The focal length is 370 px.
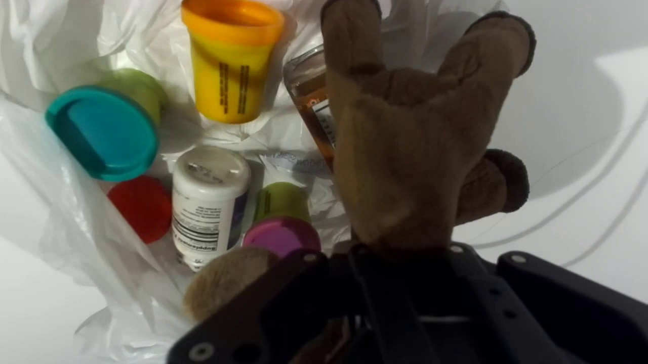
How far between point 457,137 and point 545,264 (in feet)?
0.163

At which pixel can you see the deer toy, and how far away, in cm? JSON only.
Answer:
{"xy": [400, 167], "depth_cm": 11.8}

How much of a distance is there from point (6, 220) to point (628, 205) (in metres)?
0.502

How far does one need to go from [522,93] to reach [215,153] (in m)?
0.213

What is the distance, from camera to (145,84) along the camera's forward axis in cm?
21.4

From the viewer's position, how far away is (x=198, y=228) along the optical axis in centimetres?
23.3

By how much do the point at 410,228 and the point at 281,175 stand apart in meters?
0.154

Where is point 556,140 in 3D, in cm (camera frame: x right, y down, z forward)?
(17.3, -3.3, 28.0)

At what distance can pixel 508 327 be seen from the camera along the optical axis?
0.083 metres

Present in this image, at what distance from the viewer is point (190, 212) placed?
22.6 centimetres

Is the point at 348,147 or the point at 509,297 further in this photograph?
the point at 348,147

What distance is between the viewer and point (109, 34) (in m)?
0.206

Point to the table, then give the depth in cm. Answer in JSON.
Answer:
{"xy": [572, 100], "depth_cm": 26.3}

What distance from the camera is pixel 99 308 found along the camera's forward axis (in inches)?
13.25

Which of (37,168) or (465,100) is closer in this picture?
(465,100)

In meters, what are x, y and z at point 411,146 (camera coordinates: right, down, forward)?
(0.027, -0.012, 0.116)

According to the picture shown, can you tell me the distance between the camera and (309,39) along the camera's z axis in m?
0.218

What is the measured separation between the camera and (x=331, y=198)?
0.276 meters

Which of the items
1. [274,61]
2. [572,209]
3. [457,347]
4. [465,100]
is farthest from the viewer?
[572,209]
